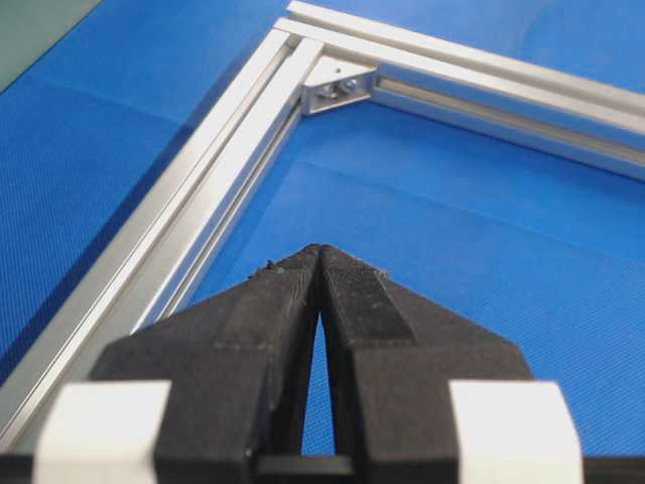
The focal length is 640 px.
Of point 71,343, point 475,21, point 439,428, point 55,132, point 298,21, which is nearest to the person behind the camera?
point 439,428

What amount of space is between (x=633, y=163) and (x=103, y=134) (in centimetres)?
26.0

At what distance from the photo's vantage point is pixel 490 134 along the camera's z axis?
329 millimetres

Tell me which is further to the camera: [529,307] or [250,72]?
[250,72]

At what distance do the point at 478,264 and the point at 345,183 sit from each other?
7.3 cm

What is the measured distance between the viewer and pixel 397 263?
27.7cm

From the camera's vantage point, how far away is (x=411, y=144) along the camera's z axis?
325 mm

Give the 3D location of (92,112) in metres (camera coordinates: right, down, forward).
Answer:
(-0.113, -0.065, 0.329)

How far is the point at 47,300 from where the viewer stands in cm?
25.8

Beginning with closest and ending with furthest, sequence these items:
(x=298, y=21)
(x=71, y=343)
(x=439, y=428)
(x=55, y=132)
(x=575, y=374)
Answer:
(x=439, y=428) < (x=71, y=343) < (x=575, y=374) < (x=55, y=132) < (x=298, y=21)

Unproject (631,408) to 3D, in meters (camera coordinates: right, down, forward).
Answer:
(0.121, 0.064, 0.240)

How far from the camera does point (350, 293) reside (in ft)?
0.341

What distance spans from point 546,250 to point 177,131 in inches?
7.32

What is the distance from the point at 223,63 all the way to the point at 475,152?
0.148 m

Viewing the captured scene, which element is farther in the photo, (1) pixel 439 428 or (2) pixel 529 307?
(2) pixel 529 307

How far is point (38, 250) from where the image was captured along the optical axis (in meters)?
0.273

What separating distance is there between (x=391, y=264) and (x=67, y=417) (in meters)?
0.221

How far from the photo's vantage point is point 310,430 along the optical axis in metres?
0.227

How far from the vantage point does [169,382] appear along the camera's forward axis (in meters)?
0.069

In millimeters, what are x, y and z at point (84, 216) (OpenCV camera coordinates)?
(-101, -10, 286)

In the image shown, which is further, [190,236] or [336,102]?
[336,102]

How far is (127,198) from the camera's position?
0.964ft

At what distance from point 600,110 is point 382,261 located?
133 millimetres
